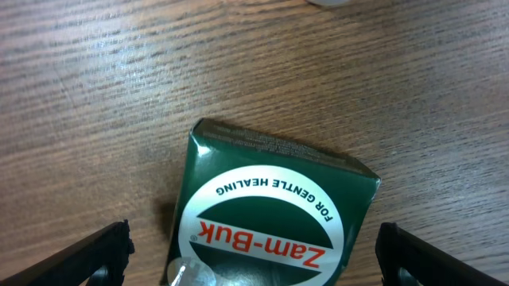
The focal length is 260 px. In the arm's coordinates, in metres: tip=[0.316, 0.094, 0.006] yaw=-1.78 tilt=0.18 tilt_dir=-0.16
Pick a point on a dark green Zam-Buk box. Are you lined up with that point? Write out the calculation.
Dark green Zam-Buk box: at (270, 222)
Where the gripper would land: (252, 234)
Offset right in the image ~ 0.006 m
Offset up in the image ~ 0.010 m
Image right, in the arm's axes = (cos(yaw), sin(yaw)) = (cos(-1.78), sin(-1.78)) = (-0.208, -0.978)
Image up, in the arm's axes = (-sin(yaw), cos(yaw)) = (0.978, -0.208)
Move = offset right * image right + offset up * image up = 0.006 * (-0.208, -0.978) + 0.010 * (0.978, -0.208) = (0.009, -0.008) m
New position = tip + move = (0.316, 0.094) + (0.009, -0.008) = (0.325, 0.086) m
Length of the move = sqrt(0.009**2 + (-0.008)**2) = 0.012 m
Lined up (within 0.02 m)? 0.012 < 0.02, so yes
